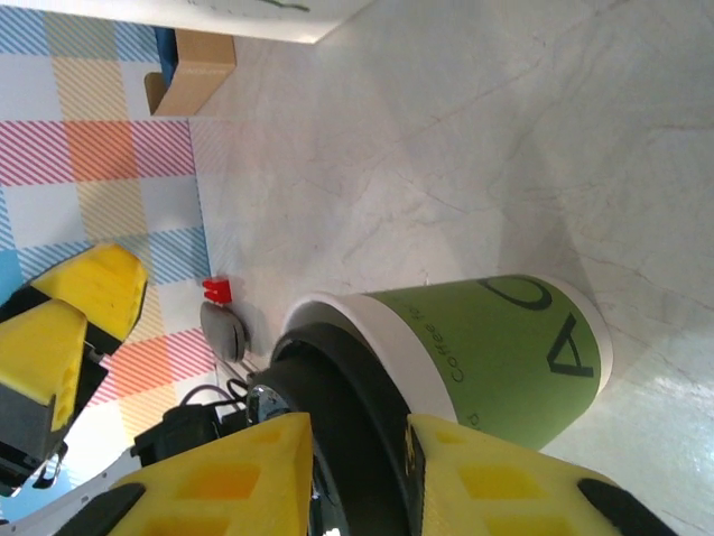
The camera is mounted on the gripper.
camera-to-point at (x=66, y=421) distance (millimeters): 204
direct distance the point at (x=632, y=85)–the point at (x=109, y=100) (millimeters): 715
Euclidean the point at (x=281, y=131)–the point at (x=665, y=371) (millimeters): 333
